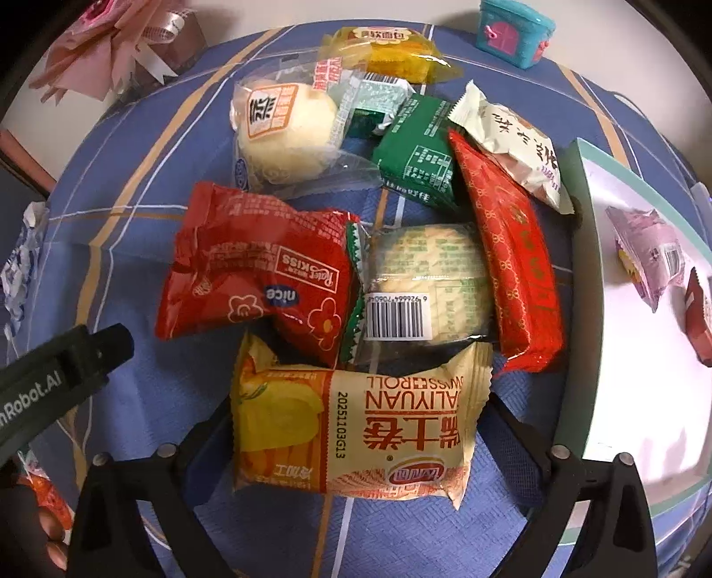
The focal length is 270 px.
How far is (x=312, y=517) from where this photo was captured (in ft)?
0.265

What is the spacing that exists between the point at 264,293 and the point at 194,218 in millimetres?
33

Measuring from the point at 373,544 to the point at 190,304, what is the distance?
10.4cm

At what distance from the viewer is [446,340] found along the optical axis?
0.093 meters

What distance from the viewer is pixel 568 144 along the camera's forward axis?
0.391ft

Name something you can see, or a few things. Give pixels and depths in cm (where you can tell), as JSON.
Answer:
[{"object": "yellow Swiss-roll packet", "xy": [356, 427], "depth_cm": 7.4}, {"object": "pink-wrapped snack", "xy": [649, 258]}, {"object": "teal box", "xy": [516, 31]}, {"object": "long red-and-gold packet", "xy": [507, 266]}, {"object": "barcode", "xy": [399, 317]}, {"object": "cream packet", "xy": [511, 142]}]

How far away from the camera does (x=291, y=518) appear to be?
0.081 m

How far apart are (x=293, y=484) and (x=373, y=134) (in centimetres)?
15.8

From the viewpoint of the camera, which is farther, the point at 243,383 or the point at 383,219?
the point at 383,219

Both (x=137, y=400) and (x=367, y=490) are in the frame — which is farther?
(x=137, y=400)

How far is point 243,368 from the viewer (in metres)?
0.081

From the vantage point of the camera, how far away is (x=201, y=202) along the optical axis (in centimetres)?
7.2

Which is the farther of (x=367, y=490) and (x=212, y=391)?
(x=212, y=391)

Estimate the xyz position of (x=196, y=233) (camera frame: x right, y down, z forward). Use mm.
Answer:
(-49, -24, 69)

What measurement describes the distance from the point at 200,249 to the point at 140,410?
0.092 m

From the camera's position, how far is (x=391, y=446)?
7.3 cm

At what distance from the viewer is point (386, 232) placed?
0.105 metres

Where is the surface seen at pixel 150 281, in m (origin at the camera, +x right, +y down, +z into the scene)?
(-0.108, -0.016, 0.111)
